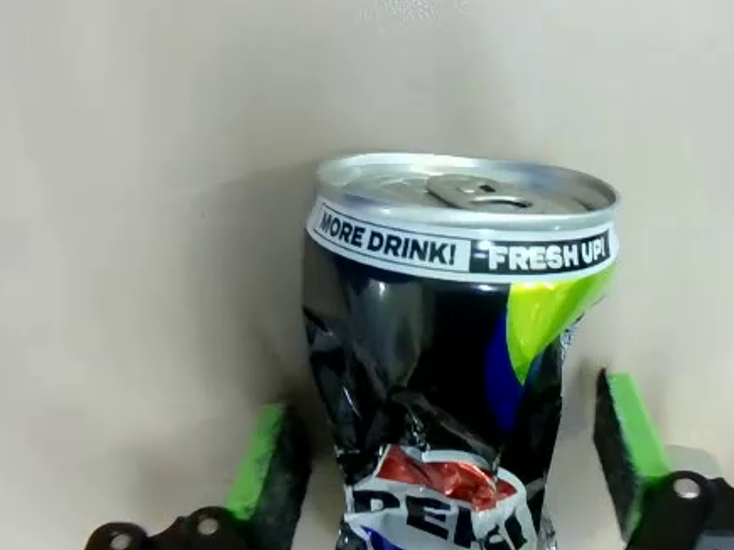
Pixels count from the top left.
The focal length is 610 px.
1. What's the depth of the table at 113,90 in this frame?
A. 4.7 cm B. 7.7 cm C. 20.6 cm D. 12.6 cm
D
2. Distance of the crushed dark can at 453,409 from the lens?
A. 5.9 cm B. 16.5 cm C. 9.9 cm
C
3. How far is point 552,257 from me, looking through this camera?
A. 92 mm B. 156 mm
A
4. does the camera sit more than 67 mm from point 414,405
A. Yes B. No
A
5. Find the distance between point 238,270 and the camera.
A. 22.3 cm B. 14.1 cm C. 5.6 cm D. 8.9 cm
B
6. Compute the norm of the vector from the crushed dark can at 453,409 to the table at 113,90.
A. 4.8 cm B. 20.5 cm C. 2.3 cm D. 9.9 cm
D
